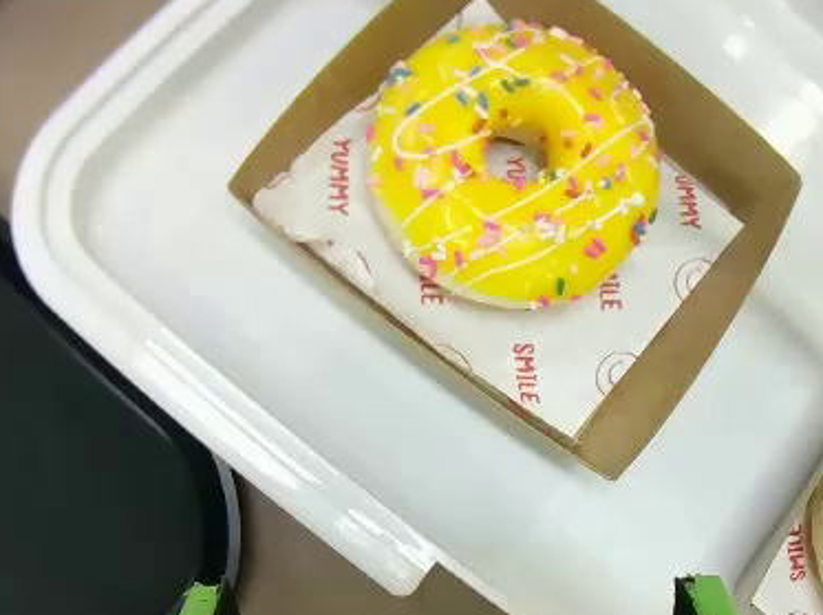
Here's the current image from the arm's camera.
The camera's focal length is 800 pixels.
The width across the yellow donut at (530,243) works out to 3.5 inches.
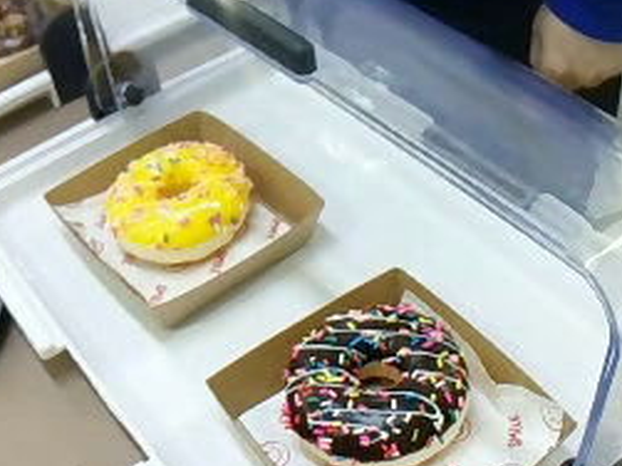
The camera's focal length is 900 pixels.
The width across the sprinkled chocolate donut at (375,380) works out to 3.5 inches.
